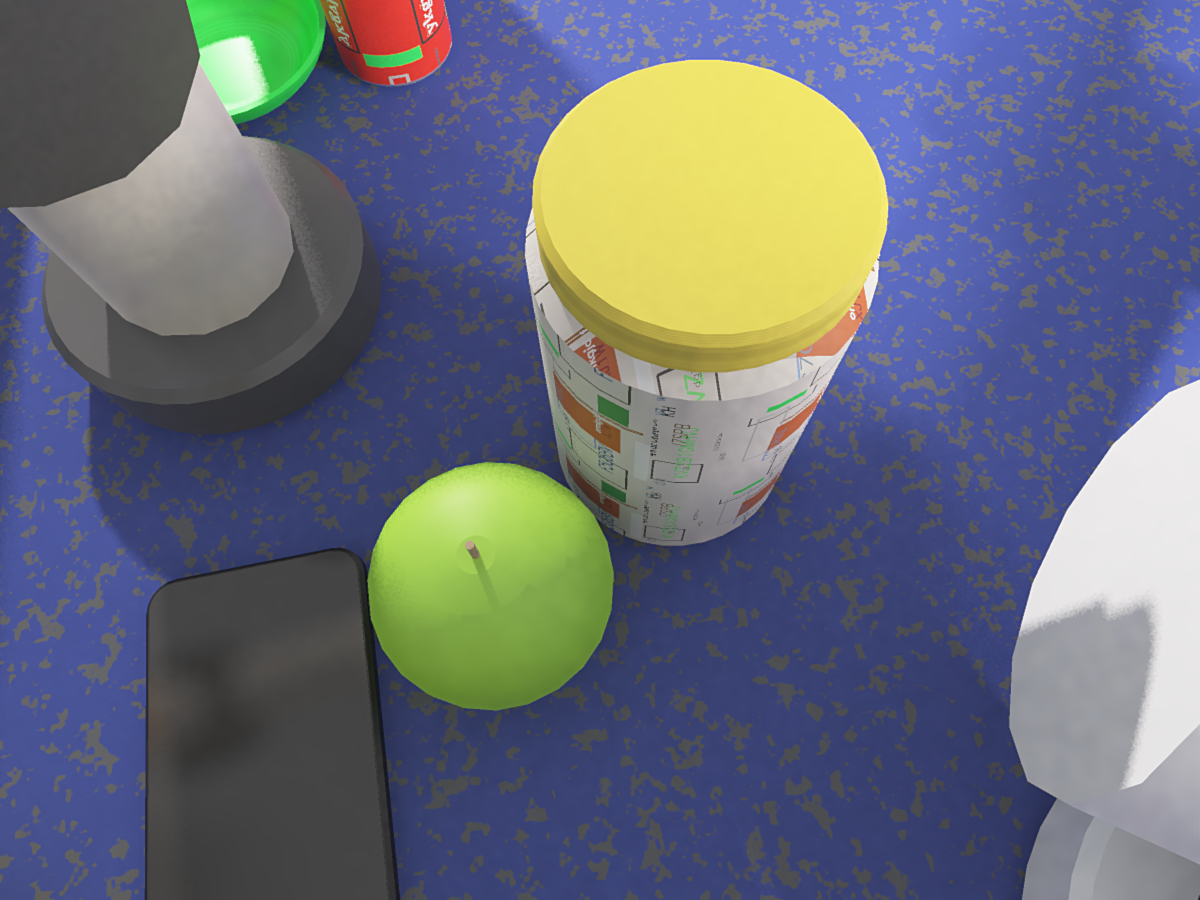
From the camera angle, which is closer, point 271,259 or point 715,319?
point 715,319

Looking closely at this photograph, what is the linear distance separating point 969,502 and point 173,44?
28.5 centimetres

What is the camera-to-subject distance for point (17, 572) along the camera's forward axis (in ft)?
0.985

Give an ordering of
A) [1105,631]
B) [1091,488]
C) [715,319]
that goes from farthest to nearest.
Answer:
1. [1091,488]
2. [1105,631]
3. [715,319]

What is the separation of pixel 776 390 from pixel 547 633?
96 mm

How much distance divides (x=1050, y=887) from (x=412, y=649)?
0.197m

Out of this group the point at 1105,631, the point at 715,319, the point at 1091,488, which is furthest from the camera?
the point at 1091,488

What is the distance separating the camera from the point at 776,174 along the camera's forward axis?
0.181m

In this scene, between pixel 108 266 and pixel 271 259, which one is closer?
pixel 108 266

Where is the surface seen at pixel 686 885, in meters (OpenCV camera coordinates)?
(0.027, 0.137, 0.258)

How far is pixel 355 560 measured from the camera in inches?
11.48

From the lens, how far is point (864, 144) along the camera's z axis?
18.3cm

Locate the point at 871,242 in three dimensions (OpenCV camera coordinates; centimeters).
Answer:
(5.7, -4.4, 17.4)

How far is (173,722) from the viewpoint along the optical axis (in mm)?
271

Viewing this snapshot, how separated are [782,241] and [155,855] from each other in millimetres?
260

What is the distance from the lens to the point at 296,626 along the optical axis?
0.928ft

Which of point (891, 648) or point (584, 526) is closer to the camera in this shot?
point (584, 526)

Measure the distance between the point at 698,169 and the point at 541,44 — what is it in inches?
10.07

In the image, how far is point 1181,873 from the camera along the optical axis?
22.6 cm

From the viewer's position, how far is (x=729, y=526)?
287 millimetres

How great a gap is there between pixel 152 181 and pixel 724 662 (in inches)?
9.18

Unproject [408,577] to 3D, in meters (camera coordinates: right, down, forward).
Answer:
(-0.054, 0.036, 0.229)

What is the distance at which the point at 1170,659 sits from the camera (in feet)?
0.545
